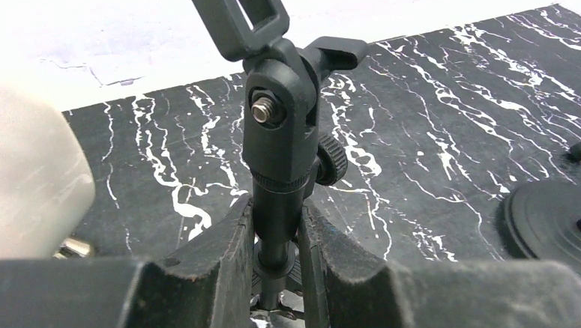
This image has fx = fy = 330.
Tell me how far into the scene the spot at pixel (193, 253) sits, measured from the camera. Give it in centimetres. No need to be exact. 8
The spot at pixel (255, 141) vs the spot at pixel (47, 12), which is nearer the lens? spot at pixel (255, 141)
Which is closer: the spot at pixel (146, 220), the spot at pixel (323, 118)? spot at pixel (146, 220)
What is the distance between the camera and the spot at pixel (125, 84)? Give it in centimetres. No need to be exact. 37
